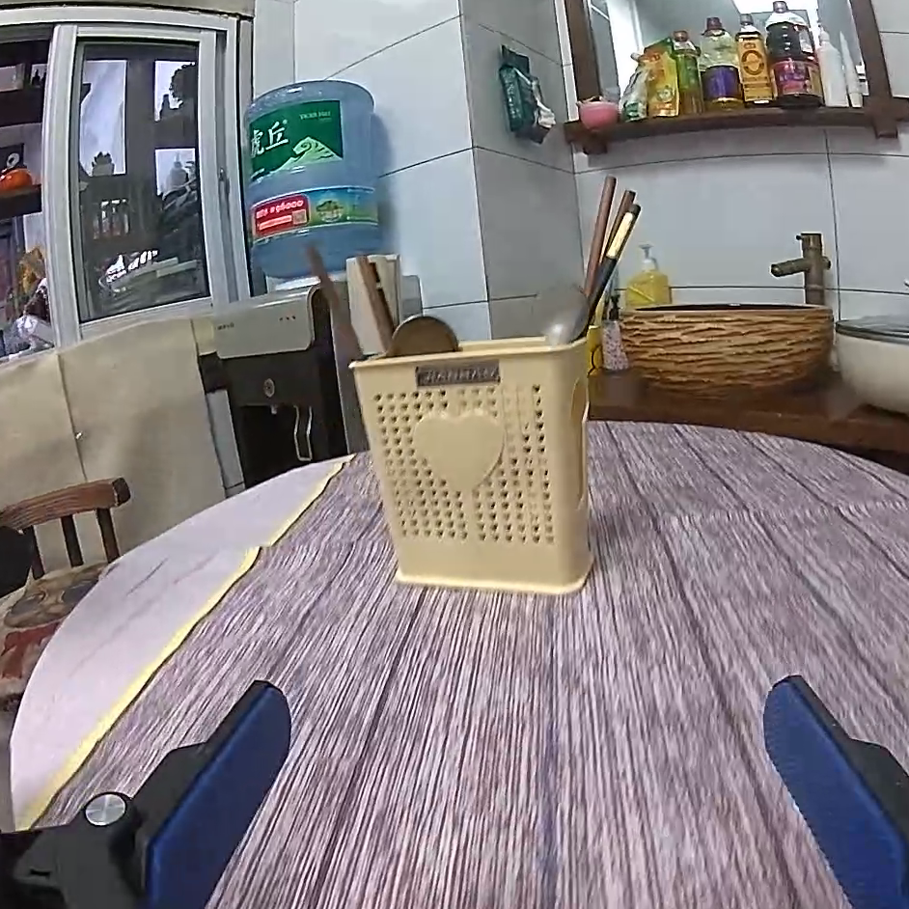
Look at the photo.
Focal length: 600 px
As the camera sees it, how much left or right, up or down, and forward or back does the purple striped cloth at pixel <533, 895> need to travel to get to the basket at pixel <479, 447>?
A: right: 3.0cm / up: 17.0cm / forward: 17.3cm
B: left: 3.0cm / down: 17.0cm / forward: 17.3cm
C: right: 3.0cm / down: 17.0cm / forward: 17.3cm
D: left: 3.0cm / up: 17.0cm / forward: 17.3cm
D

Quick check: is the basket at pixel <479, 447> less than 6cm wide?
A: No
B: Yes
A

